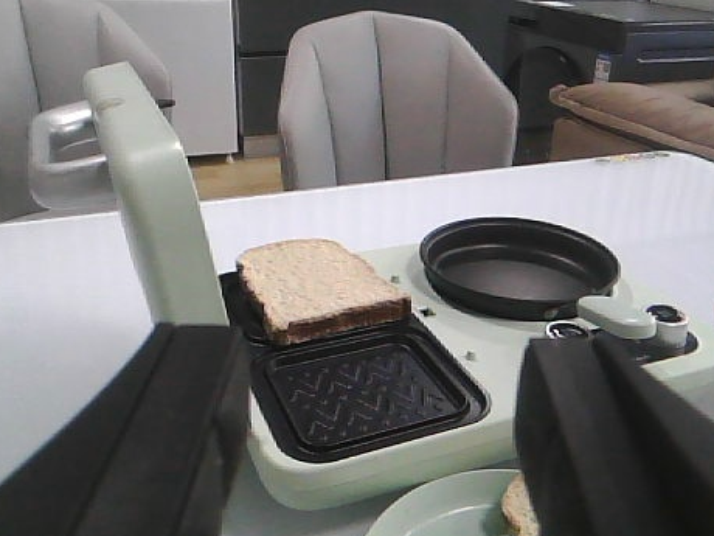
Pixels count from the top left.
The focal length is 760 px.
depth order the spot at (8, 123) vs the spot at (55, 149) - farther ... The spot at (8, 123).
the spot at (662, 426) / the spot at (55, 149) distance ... 16.9 in.
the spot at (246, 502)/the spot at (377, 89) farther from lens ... The spot at (377, 89).
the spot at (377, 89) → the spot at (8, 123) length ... 30.6 in.
